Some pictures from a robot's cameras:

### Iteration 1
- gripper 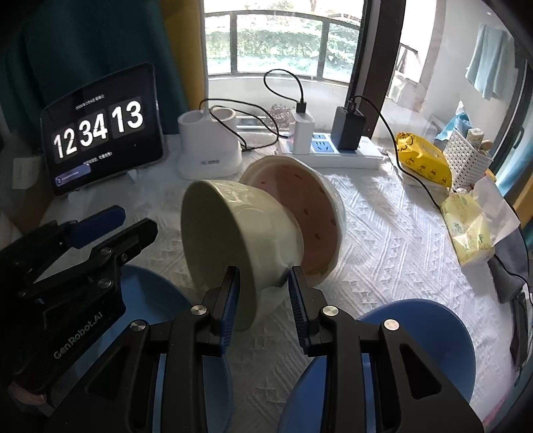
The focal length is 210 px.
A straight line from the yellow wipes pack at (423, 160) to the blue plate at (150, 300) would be 17.2 in long.
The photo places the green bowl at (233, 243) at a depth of 7.1 in.

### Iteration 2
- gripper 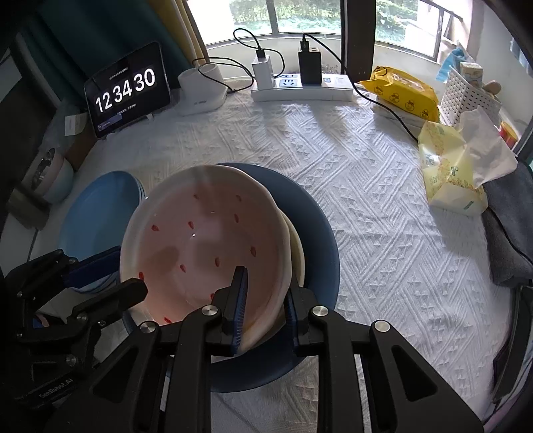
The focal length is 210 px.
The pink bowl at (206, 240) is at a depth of 6.2 in.
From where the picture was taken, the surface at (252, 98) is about 13.3 in away.
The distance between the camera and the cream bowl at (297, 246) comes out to 4.6 in.
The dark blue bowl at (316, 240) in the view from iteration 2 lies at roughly 4.9 in from the camera.
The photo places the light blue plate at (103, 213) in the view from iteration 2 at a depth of 10.7 in.
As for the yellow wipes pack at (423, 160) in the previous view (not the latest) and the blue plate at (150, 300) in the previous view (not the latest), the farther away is the yellow wipes pack.
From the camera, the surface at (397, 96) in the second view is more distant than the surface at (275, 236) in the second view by 5.1 in.
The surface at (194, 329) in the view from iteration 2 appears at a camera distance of 2.6 in.
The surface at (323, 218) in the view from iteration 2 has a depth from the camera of 5.0 in.
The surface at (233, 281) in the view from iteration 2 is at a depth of 3.9 in.
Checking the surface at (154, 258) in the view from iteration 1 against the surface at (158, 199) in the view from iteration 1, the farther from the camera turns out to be the surface at (158, 199) in the view from iteration 1.
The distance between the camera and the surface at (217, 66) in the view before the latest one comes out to 54.8 in.
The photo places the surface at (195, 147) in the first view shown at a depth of 11.4 in.
